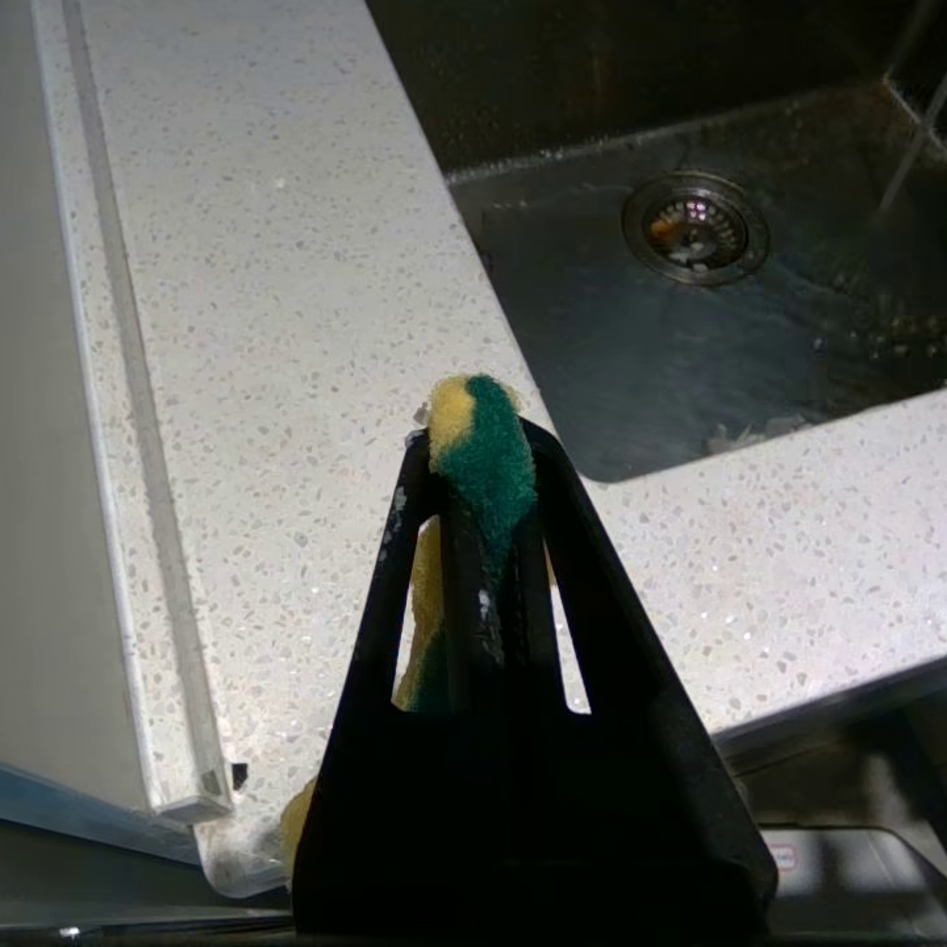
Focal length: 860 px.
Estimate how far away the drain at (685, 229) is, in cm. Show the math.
Actual span ≈ 11.8 cm
Edge pixels: (624, 229), (766, 229)
Span in pixels = 766 - 624 = 142 px
Distance = focal length · actual span / span in pixels = 860 · 11.8 / 142 = 71.5 cm
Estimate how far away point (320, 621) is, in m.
0.31
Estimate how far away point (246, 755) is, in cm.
29.2
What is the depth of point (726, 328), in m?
0.65
